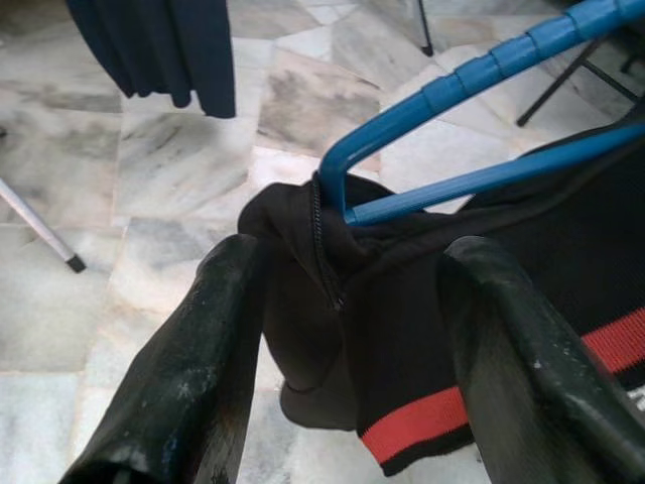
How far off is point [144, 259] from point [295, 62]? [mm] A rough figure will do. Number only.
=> 668
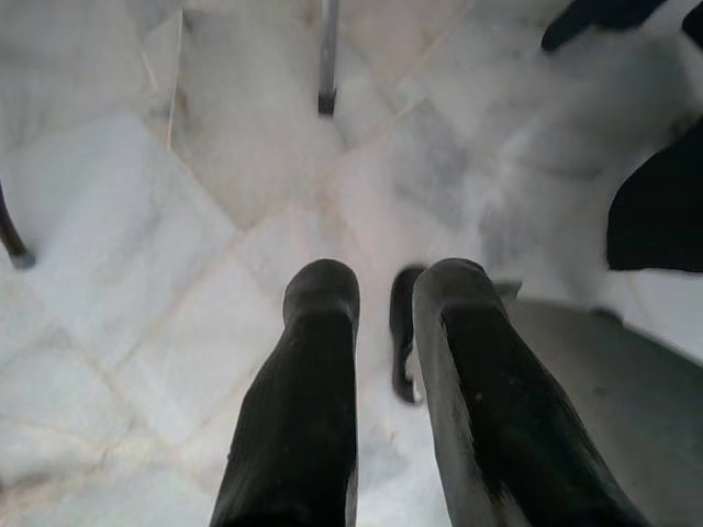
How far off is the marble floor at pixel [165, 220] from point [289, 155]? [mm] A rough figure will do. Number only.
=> 196
